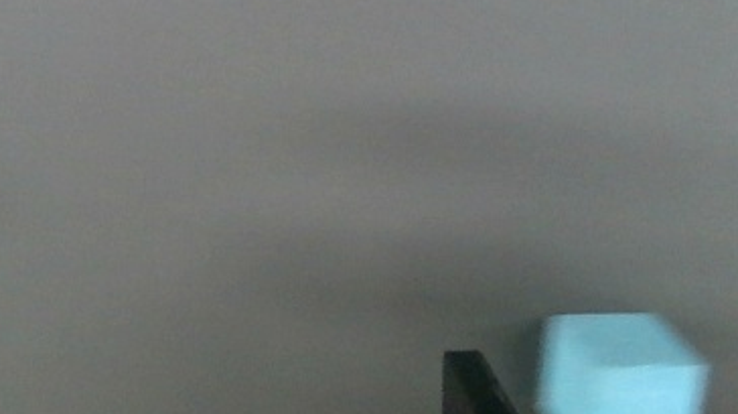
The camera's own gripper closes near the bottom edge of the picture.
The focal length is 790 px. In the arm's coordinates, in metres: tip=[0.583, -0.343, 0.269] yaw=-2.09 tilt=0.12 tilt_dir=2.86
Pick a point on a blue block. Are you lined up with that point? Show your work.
Blue block: at (621, 382)
Where the gripper would land: (233, 119)
Offset right in the picture ≈ 0.205 m
Offset up in the picture ≈ -0.140 m
Picture right, in the arm's axes = (cos(yaw), sin(yaw)) = (cos(-2.09), sin(-2.09)) = (-0.496, -0.868)
Picture up, in the arm's axes = (-sin(yaw), cos(yaw)) = (0.868, -0.496)
Move = offset right · picture right + offset up · picture up = 0.205 · (-0.496, -0.868) + (-0.140) · (0.868, -0.496) = (-0.223, -0.108) m
Target = tip + move = (0.583, -0.343) + (-0.223, -0.108) = (0.360, -0.451) m
Distance to move = √((-0.223)² + (-0.108)²) = 0.248 m
Lined up (within 0.02 m)? 0.248 ≥ 0.02, so no
